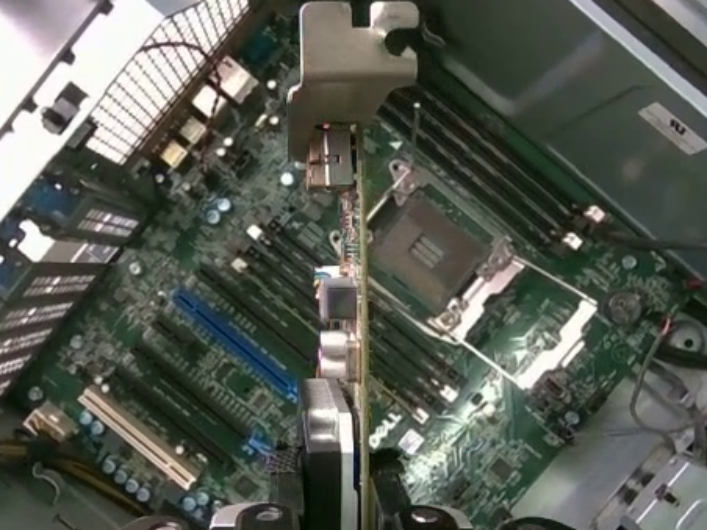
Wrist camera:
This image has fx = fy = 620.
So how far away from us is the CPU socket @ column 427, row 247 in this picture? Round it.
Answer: The depth is 38 cm.
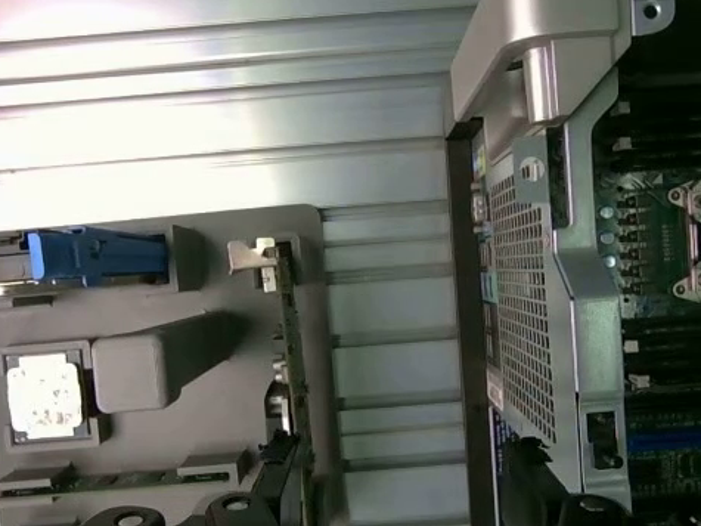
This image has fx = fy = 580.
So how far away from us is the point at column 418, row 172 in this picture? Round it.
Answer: The depth is 36 cm.
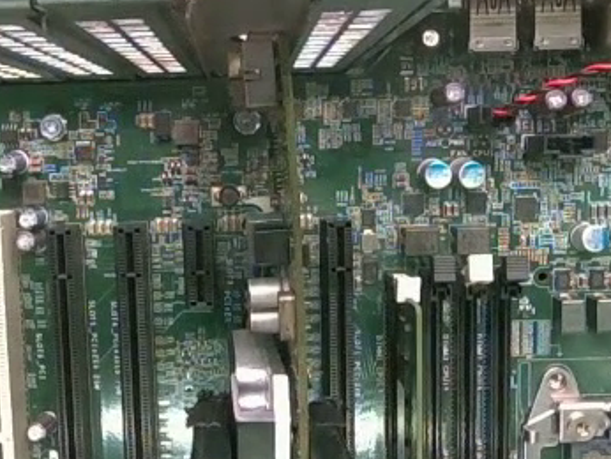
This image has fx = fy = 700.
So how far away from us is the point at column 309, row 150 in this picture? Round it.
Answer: The depth is 21 cm.
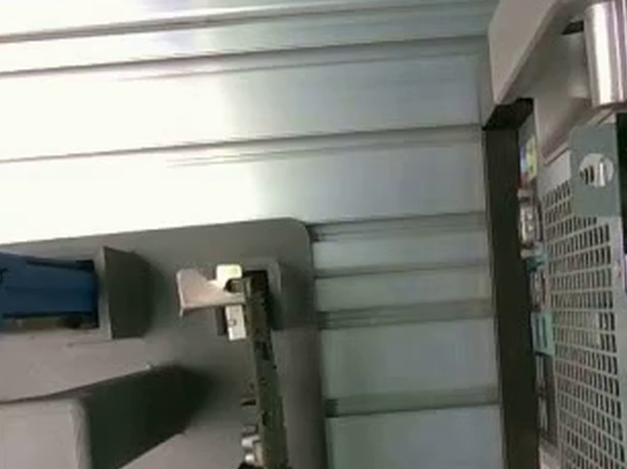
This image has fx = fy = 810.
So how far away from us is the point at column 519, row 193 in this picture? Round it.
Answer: The depth is 34 cm.
